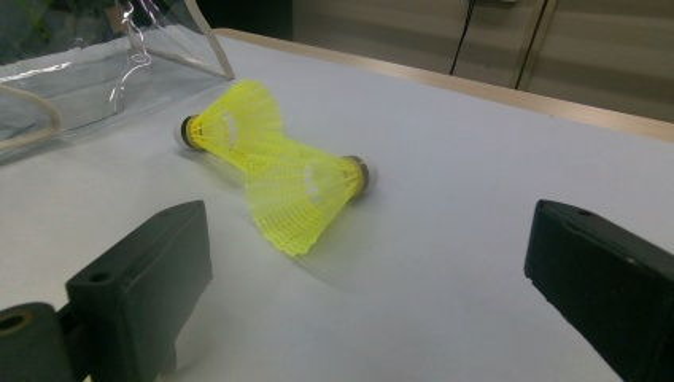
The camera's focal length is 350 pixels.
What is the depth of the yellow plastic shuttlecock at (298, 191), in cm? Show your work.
True span ≈ 6.2 cm
Opposite edges: (261, 228), (335, 156)
Span in pixels = sqrt((335 - 261)^2 + (228 - 156)^2) = 103 px
Distance = focal length * true span / span in pixels = 350 * 6.2 / 103 = 21.1 cm
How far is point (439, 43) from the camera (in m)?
1.359
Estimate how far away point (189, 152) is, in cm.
27.4
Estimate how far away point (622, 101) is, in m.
1.142
